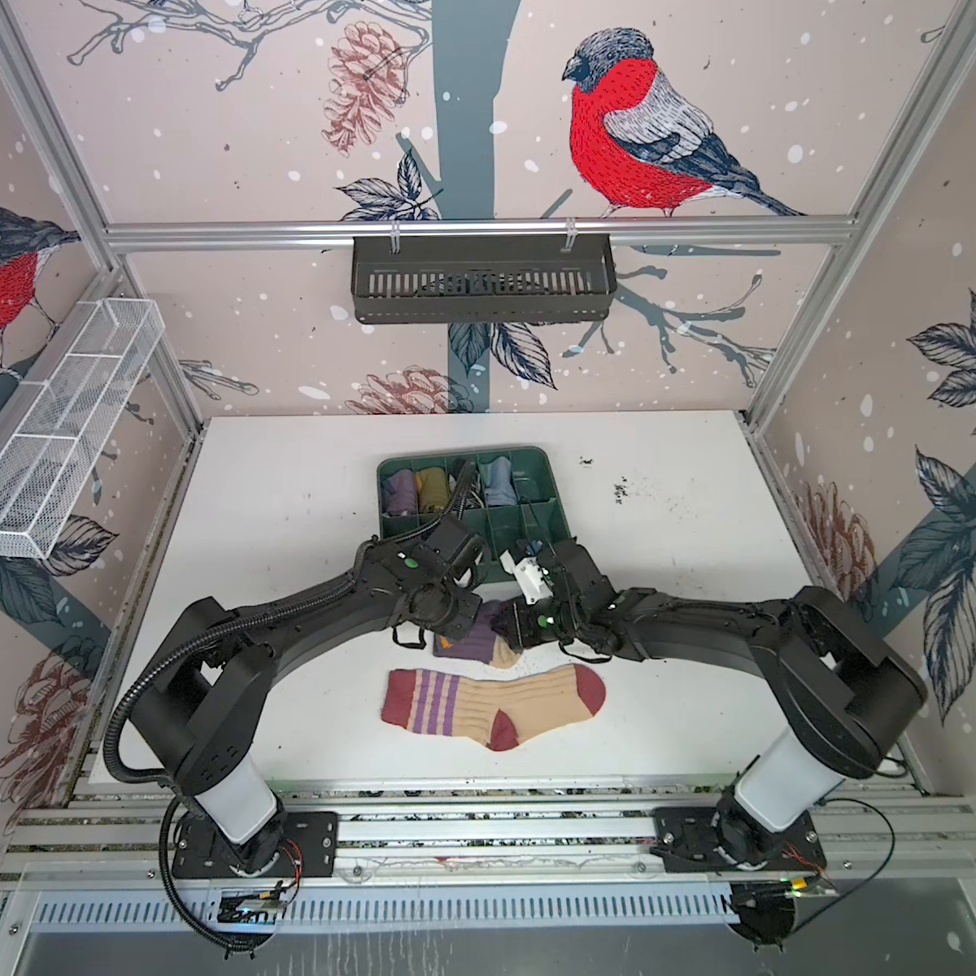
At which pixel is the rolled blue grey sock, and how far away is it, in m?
(500, 490), 1.021 m
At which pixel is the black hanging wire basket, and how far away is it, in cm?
(462, 284), 107.4 cm
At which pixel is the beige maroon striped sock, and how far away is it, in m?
(499, 712), 0.841 m
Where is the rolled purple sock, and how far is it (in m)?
(404, 490), 1.023 m
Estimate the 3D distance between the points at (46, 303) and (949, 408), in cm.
123.1
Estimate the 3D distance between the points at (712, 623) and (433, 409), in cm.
79.1
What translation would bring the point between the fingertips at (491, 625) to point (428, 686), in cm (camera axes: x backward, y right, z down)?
3.4, -9.6, 8.1
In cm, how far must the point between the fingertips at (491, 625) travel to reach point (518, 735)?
15.7
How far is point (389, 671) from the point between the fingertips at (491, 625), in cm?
16.8
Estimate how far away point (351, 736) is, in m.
0.830
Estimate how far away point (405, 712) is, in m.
0.845
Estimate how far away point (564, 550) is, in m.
0.734
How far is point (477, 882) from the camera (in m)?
0.721
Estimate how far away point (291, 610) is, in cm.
50.5
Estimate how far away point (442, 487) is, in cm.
102.9
